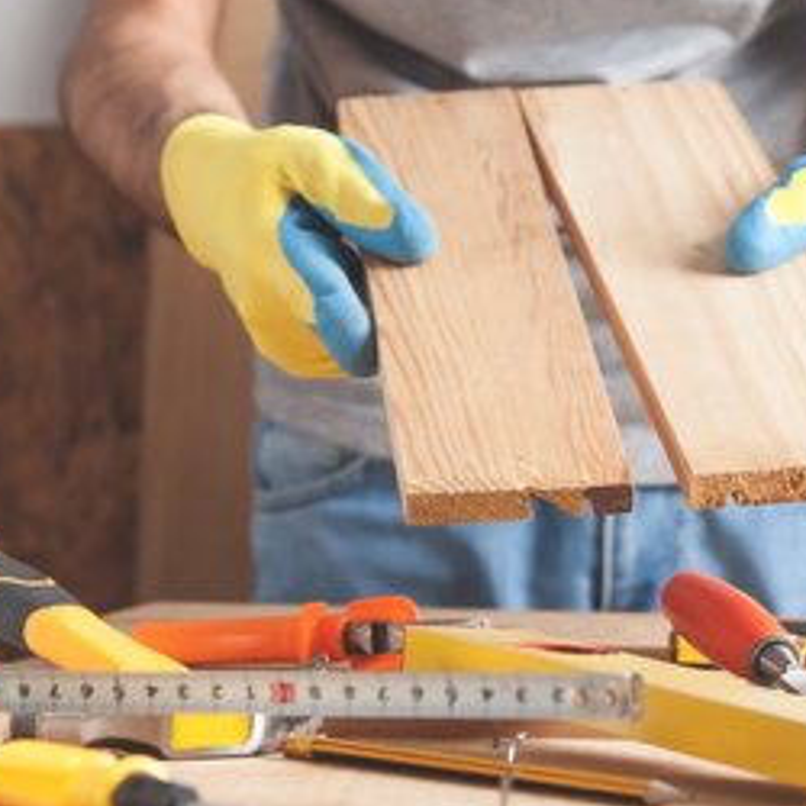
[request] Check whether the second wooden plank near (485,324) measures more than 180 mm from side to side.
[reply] no
